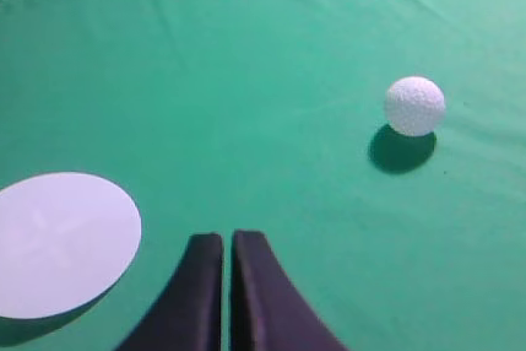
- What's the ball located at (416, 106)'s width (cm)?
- Roughly 3.8 centimeters
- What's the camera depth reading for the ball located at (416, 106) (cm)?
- Roughly 39.7 centimeters
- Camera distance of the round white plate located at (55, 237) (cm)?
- Roughly 39.2 centimeters
